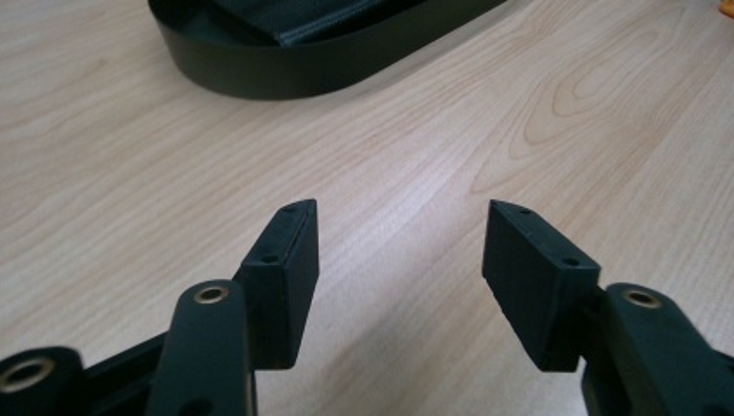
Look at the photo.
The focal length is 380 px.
Question: Depth reading at the spot at column 319, row 165?
a: 0.174 meters
b: 0.810 meters
c: 0.376 meters
Answer: a

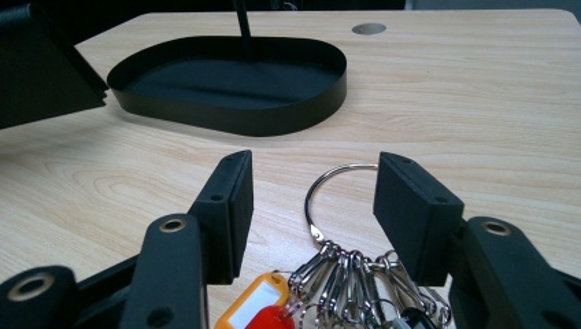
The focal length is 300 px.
Question: Depth reading at the spot at column 548, row 58?
a: 0.311 meters
b: 3.035 meters
c: 0.664 meters
d: 1.420 meters
Answer: a

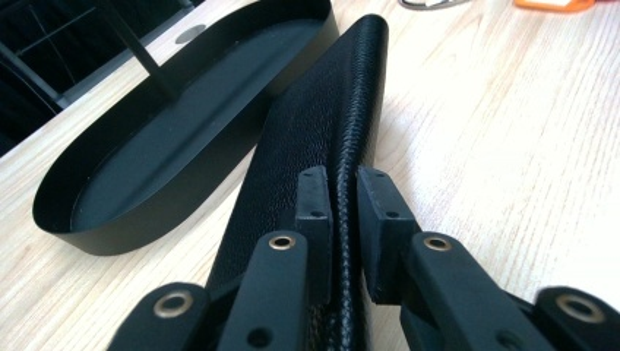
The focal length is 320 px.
Question: Depth reading at the spot at column 531, row 60?
a: 0.282 meters
b: 0.190 meters
Answer: b

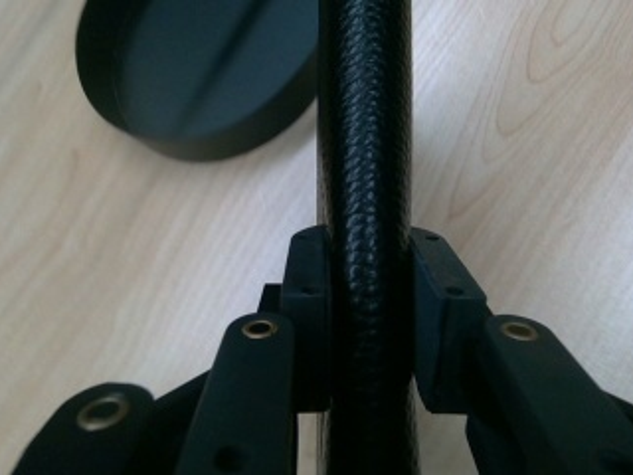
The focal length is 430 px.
Question: Depth reading at the spot at column 438, row 86?
a: 0.132 meters
b: 0.554 meters
c: 0.344 meters
d: 0.213 meters
Answer: d

